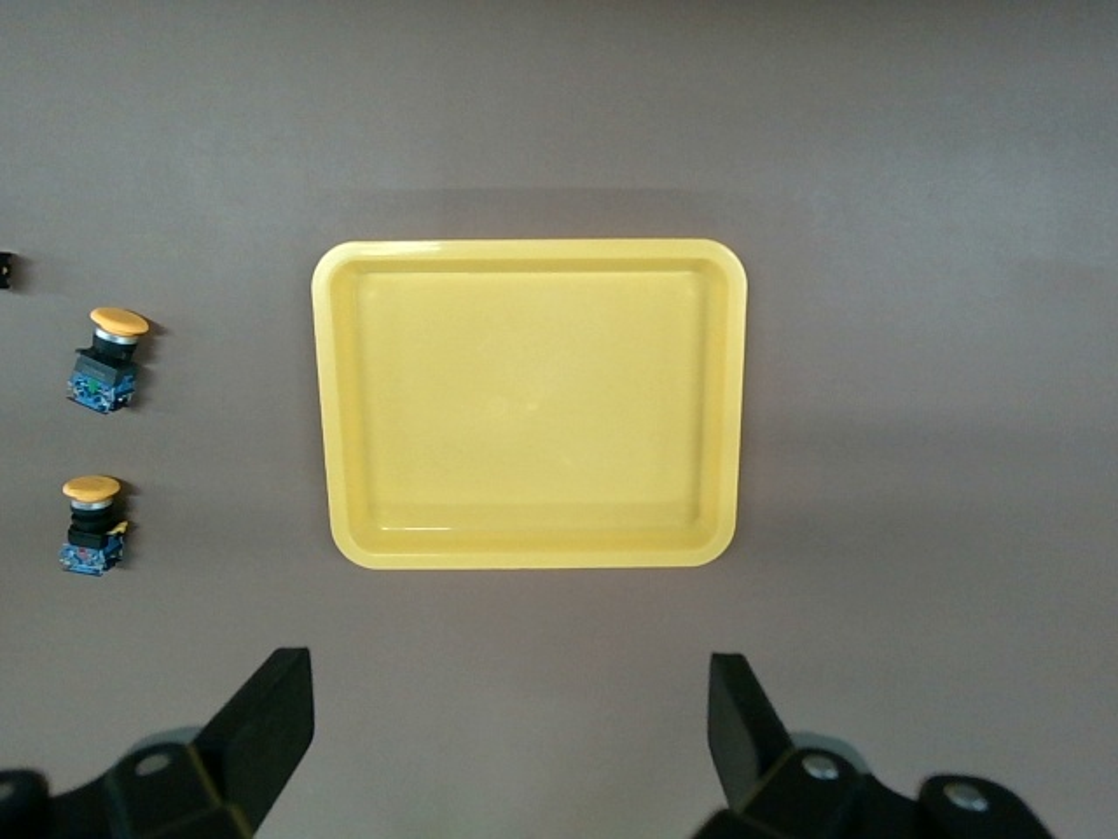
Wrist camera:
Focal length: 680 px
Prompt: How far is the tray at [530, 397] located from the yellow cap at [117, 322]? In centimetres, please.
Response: 32.5 cm

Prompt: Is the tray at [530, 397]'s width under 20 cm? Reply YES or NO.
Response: NO

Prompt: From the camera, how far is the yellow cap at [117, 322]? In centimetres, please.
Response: 51.8 cm

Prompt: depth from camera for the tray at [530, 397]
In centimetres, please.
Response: 56.1 cm

